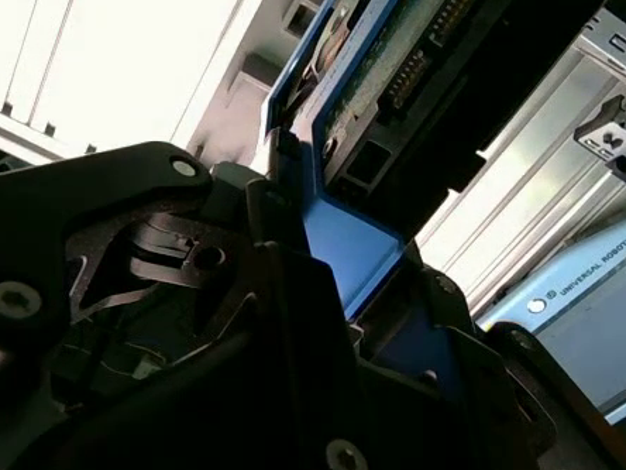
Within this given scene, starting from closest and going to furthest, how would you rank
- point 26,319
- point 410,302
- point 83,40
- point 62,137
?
point 26,319 → point 410,302 → point 83,40 → point 62,137

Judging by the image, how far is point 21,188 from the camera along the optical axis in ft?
0.271

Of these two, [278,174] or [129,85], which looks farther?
[129,85]

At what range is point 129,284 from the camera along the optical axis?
10.4 centimetres

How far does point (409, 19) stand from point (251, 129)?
36.3 centimetres

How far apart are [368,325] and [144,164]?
0.212 feet

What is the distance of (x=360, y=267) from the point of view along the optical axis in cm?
13.4

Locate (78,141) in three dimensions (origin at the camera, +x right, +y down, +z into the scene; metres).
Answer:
(-0.215, -0.085, 0.498)

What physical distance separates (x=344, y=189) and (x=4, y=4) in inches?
16.97

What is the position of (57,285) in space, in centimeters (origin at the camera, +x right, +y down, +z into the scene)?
(-3.4, 0.7, 7.1)

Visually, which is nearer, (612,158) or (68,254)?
(68,254)

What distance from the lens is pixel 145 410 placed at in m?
0.067

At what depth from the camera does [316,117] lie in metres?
0.163

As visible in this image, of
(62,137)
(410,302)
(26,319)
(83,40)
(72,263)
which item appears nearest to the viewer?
(26,319)

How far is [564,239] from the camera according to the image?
561 mm

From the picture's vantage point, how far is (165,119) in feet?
1.604

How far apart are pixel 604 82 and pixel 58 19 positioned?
0.457m

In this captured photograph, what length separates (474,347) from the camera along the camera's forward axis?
0.104 meters

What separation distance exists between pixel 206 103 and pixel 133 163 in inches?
15.62

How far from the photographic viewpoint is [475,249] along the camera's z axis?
567 mm

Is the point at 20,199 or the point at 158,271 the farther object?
the point at 158,271

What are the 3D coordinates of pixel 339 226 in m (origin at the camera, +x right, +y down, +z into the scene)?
(0.006, -0.002, 0.129)

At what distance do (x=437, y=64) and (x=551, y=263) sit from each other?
465mm
